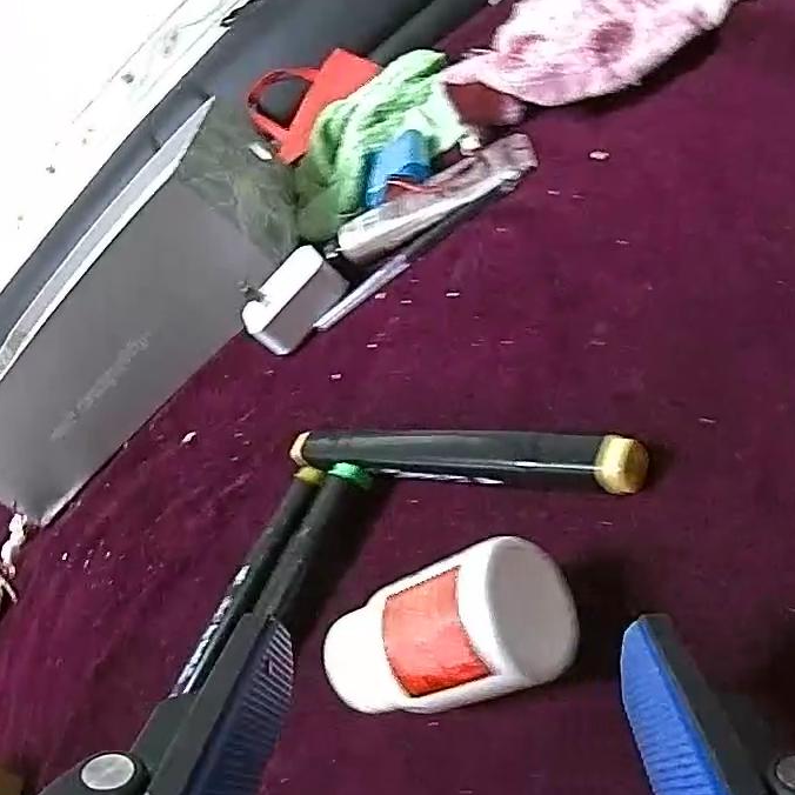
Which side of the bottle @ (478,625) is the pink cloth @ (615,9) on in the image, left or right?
Right
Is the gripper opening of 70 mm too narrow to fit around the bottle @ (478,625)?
No
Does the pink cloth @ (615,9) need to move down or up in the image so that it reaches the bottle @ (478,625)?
Down
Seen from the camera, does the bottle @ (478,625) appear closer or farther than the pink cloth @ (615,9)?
Closer
